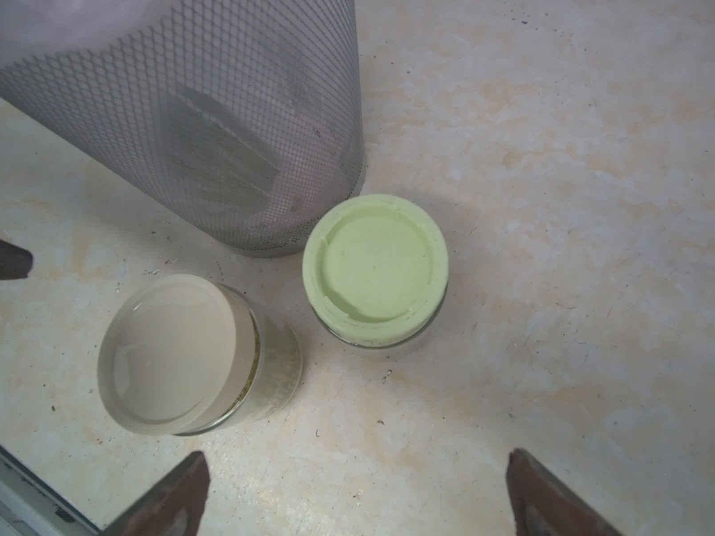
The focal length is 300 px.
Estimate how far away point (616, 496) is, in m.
0.20
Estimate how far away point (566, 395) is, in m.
0.22
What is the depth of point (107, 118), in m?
0.13
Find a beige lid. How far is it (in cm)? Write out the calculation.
Position in the image: (180, 341)
Endpoints: (109, 326), (241, 392)
Size in the image = √((241 - 109)² + (392 - 326)²) = 148 px
Actual size ≈ 8.0 cm
Distance from the camera = focal length × actual size / size in the image = 300 × 8.0 / 148 = 16.2 cm
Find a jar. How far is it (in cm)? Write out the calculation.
Position in the image: (374, 266)
Endpoints: (339, 338), (412, 203)
Size in the image = √((412 - 339)² + (338 - 203)²) = 153 px
Actual size ≈ 7.7 cm
Distance from the camera = focal length × actual size / size in the image = 300 × 7.7 / 153 = 15.1 cm
